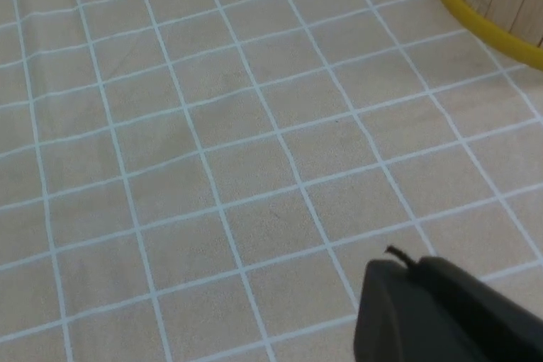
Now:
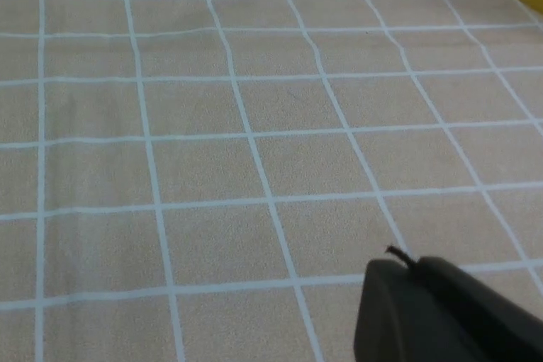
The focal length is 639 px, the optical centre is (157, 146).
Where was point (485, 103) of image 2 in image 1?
[453, 186]
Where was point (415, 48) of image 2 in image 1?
[384, 131]
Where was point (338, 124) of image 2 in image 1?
[319, 240]
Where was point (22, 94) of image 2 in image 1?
[39, 269]
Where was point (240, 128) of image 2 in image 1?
[232, 265]
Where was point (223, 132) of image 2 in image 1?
[218, 273]
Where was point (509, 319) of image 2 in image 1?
on the gripper
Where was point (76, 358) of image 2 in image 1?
out of view
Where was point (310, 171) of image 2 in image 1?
[299, 301]
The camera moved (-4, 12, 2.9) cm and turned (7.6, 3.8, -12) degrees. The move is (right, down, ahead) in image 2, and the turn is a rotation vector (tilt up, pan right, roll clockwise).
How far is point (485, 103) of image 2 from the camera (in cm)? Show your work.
Match in image 1: (453, 186)
Lens distortion: small
With the camera's turn undone = (453, 186) rotated by (-7.6, -3.8, 12) degrees = (386, 326)
Shift in y = 326 - 103 = 223 px
Pixels from centre = 326 - 146 = 180 px
Depth = (focal length * move down - pixels from centre * move ahead) / shift = (639 * 12 - 180 * 2.9) / 223 = (7668 - 522) / 223 = 7146 / 223 = 32.0 cm
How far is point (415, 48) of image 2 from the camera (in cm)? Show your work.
Match in image 1: (384, 131)
Lens distortion: small
With the camera's turn undone = (384, 131) rotated by (-7.6, -3.8, 12) degrees = (329, 258)
Shift in y = 258 - 48 = 210 px
Pixels from centre = 258 - 146 = 112 px
Depth = (focal length * move down - pixels from centre * move ahead) / shift = (639 * 12 - 112 * 2.9) / 210 = (7668 - 324.8) / 210 = 7343.2 / 210 = 35.0 cm
